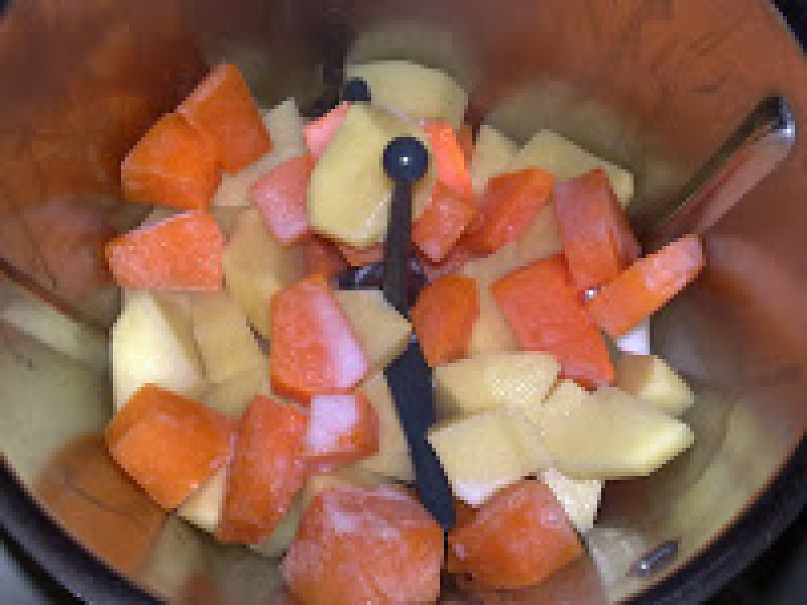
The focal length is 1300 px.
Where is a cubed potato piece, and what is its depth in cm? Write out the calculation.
Location: (608, 434)
Edges: (540, 423), (688, 445)
Span in pixels = √((688 - 540)² + (445 - 423)²) = 150 px
Real span ≈ 3.0 cm
Depth = focal length × real span / span in pixels = 1300 × 3.0 / 150 = 26.0 cm
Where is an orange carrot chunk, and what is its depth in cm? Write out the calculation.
Location: (263, 471)
Edges: (242, 542), (282, 405)
Span in pixels = √((282 - 242)² + (542 - 405)²) = 143 px
Real span ≈ 2.8 cm
Depth = focal length × real span / span in pixels = 1300 × 2.8 / 143 = 25.5 cm
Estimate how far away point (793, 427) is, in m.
0.231
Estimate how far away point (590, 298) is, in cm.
27.9
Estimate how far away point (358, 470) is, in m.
0.264
